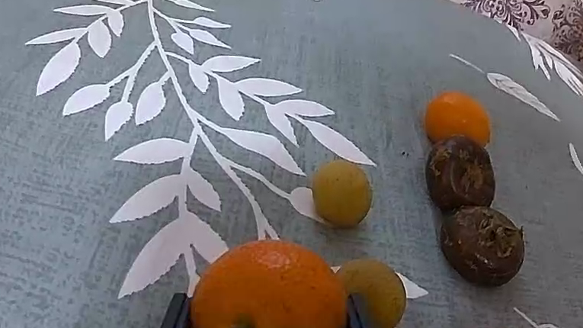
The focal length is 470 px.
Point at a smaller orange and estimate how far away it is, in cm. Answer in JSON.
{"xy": [453, 111], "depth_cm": 25.3}
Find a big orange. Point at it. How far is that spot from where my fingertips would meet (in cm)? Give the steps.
Where the fingertips would meet: at (263, 313), depth ≈ 13.1 cm
Big orange: at (267, 311), depth ≈ 10.0 cm
Forward = object depth - fingertip depth = 10.0 - 13.1 = -3.1 cm
Right of the fingertips ≈ 0.1 cm
Down from the fingertips ≈ -0.8 cm
Distance = sqrt(forward^2 + right^2 + down^2) = sqrt((-3.1)^2 + 0.1^2 + (-0.8)^2) = 3.2 cm
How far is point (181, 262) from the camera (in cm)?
16.7
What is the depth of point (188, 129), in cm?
22.6
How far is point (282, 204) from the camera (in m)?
0.202
